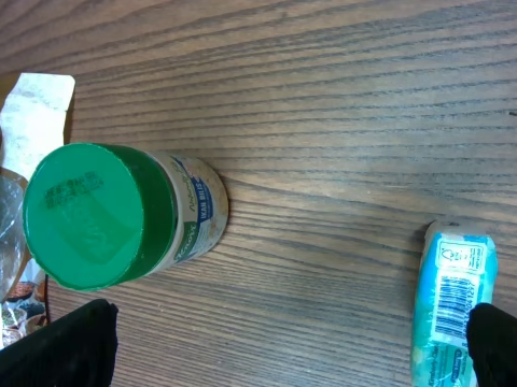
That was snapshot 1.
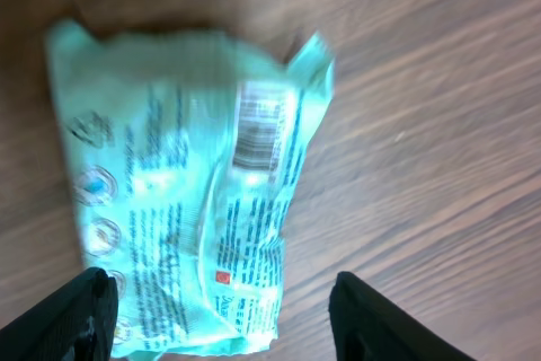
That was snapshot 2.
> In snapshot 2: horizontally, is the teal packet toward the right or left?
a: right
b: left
b
